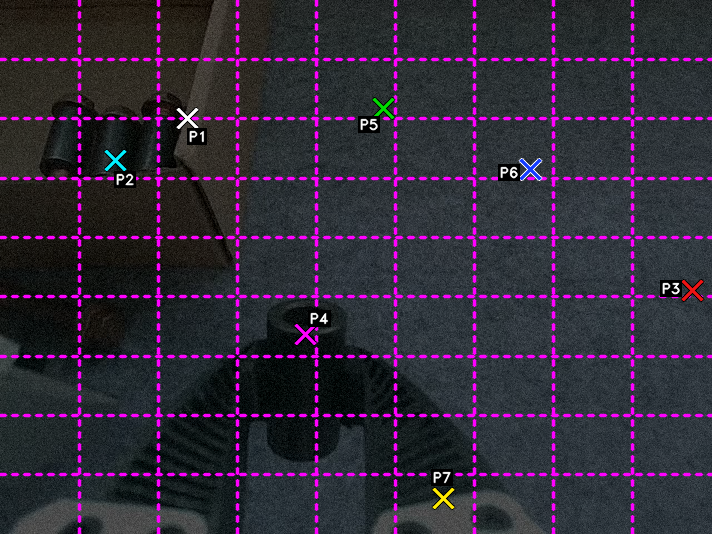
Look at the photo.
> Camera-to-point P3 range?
About 0.198 m.
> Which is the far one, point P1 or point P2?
Point P2.
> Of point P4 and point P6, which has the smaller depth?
Point P4.
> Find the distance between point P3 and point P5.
About 0.158 m.
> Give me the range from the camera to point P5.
About 0.252 m.
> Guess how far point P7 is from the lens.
About 0.080 m.
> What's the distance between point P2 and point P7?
About 0.184 m.
